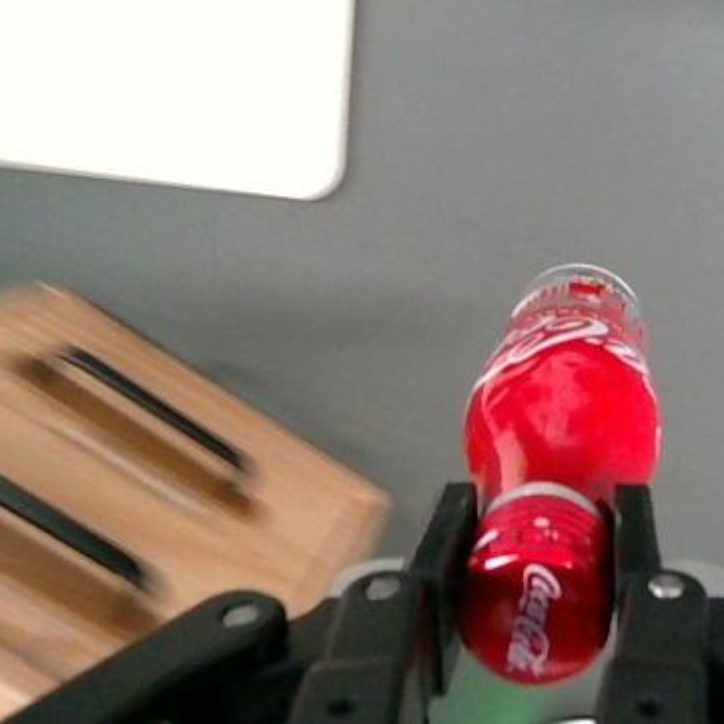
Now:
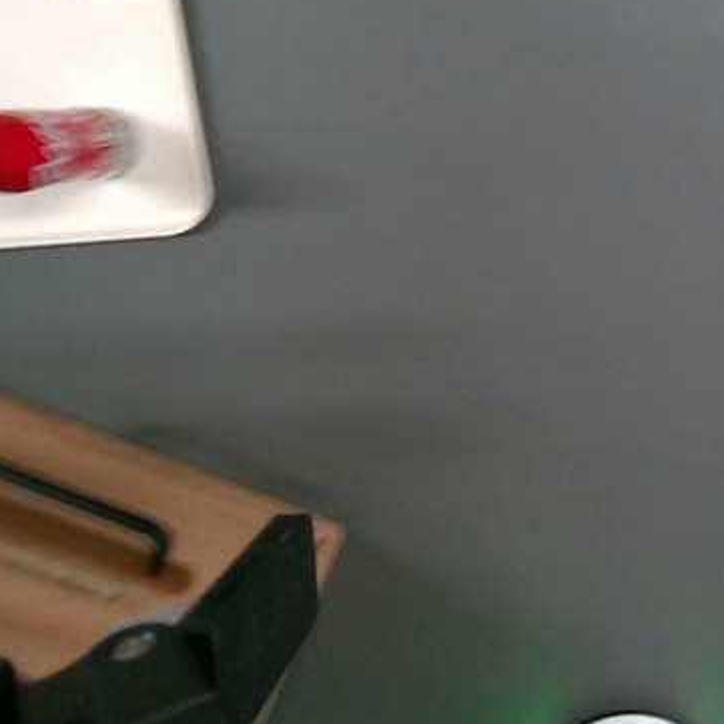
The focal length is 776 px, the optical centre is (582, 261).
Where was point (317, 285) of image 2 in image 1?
[415, 272]
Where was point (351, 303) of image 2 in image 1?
[442, 294]
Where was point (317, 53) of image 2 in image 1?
[466, 65]
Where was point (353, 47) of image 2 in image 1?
[499, 66]
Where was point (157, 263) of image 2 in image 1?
[273, 222]
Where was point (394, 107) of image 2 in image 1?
[522, 127]
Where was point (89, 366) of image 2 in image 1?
[187, 302]
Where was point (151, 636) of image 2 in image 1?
on the gripper
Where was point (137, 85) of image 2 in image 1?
[297, 59]
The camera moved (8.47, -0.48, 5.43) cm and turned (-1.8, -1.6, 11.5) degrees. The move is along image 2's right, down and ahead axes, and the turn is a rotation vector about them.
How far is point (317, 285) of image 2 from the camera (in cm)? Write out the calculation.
Match in image 1: (415, 272)
Lens distortion: small
Without the rotation = (415, 272) rotated by (1.8, 1.6, -11.5) degrees = (441, 279)
Disparity in x = 441 - 317 = 124 px
Pixels from centre = 441 - 582 = -141 px
Depth = (focal length × move right - pixels from centre × move ahead) / disparity = (776 × 8.47 - (-141) × 5.43) / 124 = (6572.72 - (-765.63)) / 124 = 7338.35 / 124 = 59.2 cm
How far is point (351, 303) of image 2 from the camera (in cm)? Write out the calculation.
Match in image 1: (442, 294)
Lens distortion: small
Without the rotation = (442, 294) rotated by (1.8, 1.6, -11.5) degrees = (471, 295)
Disparity in x = 471 - 351 = 120 px
Pixels from centre = 471 - 582 = -111 px
Depth = (focal length × move right - pixels from centre × move ahead) / disparity = (776 × 8.47 - (-111) × 5.43) / 120 = (6572.72 - (-602.73)) / 120 = 7175.45 / 120 = 59.8 cm
